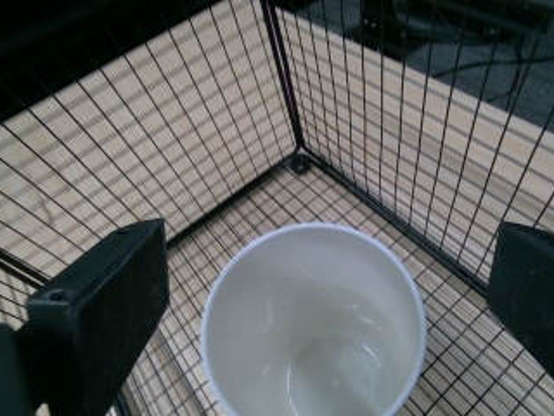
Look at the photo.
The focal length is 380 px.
Prompt: Where in the image can you see an empty cup?
Response: [314, 319]

